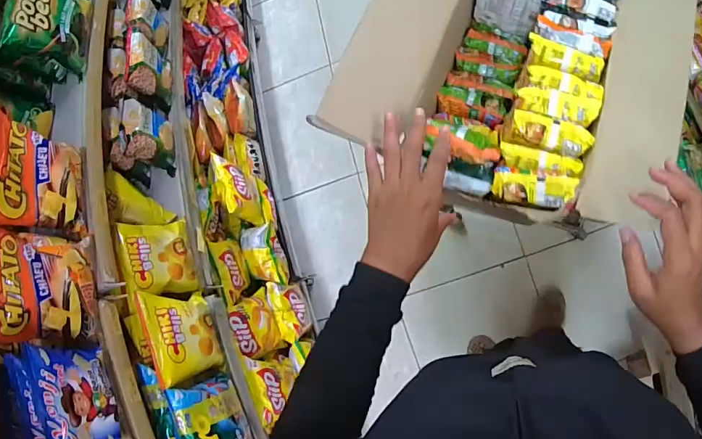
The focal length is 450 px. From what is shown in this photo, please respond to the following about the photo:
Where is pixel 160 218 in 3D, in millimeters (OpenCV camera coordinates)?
(-443, 5, 961)

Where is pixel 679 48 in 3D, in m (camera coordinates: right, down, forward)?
(0.367, -0.196, 0.380)

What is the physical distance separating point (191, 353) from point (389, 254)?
0.56 metres

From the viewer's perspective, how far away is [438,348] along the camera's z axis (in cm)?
130.4

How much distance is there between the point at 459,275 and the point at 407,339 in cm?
26.4

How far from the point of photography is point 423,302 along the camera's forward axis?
1349 millimetres

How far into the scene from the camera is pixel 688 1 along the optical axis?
1.219ft

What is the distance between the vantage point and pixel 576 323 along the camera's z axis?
108.7cm

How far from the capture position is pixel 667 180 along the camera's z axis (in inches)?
10.95

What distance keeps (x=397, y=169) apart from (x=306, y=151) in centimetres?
115.4

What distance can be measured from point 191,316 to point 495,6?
761 millimetres

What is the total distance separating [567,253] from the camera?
1193 millimetres

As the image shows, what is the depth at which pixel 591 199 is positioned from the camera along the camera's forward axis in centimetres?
43.6

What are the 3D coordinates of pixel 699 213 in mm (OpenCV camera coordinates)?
(259, 1, 261)

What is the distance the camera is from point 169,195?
1018 mm

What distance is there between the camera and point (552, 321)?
1162 mm
